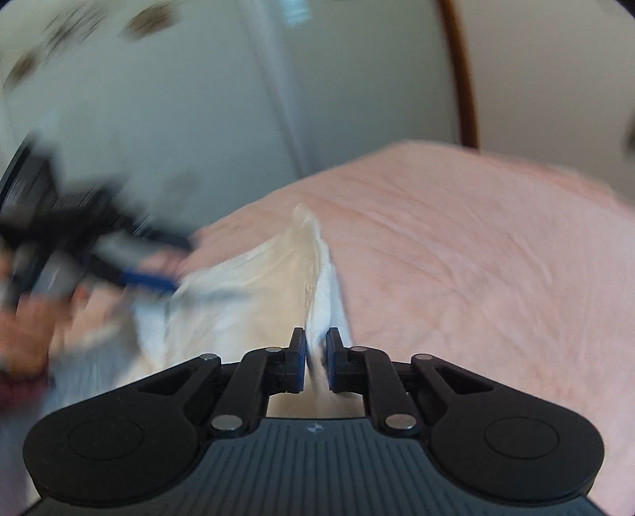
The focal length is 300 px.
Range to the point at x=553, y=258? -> 221 mm
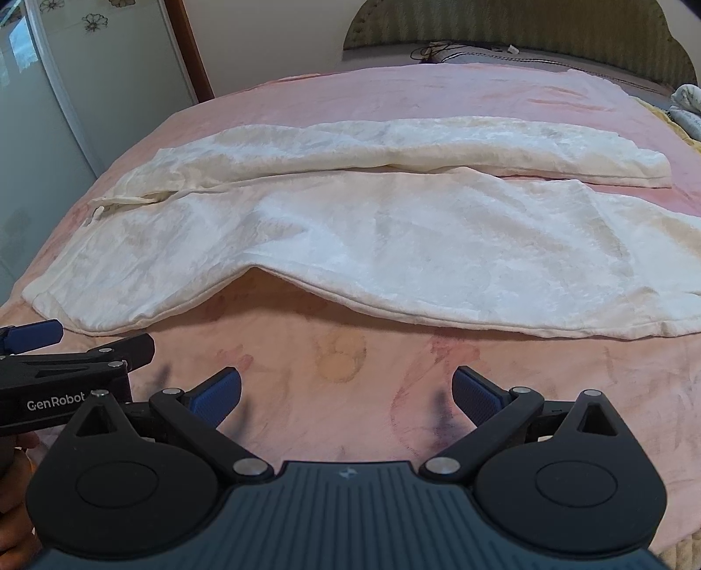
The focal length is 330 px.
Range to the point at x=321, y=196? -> 328 mm
